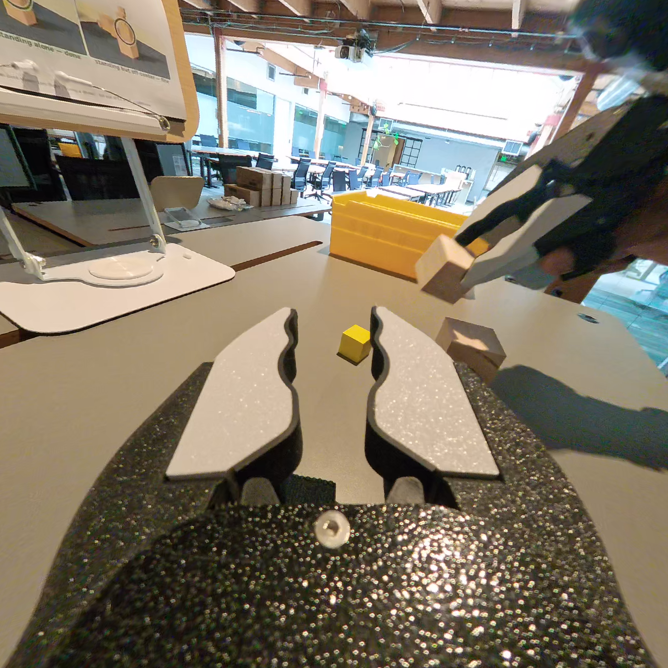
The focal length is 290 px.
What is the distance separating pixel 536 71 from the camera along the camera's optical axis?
14.432 ft

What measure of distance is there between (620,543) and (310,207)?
10.545 ft

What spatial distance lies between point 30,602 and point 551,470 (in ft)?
0.652

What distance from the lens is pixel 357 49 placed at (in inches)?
192.64

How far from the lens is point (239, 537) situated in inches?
1.91

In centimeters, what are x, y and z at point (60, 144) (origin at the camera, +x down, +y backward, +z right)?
(-207.0, -315.7, -299.2)

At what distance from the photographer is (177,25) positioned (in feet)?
1.167

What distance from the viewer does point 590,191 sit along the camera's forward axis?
18.8 centimetres

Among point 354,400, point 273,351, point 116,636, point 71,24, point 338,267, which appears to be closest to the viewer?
point 116,636

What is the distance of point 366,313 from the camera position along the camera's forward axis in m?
0.383

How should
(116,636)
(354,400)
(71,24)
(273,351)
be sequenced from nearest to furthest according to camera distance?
1. (116,636)
2. (273,351)
3. (354,400)
4. (71,24)

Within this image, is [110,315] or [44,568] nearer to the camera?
[44,568]

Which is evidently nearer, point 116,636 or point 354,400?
point 116,636

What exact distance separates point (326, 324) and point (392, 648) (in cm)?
30.9

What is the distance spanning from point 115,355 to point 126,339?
0.076 ft

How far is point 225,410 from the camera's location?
77mm

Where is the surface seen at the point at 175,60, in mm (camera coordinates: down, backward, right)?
(-343, -362, -198)

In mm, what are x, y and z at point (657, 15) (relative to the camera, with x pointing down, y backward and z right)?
(-149, -134, 152)

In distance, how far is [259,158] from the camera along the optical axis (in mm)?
4949

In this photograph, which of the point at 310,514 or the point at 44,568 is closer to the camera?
the point at 310,514

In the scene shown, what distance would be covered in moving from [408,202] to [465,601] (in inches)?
28.09

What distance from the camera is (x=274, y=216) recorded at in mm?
2427
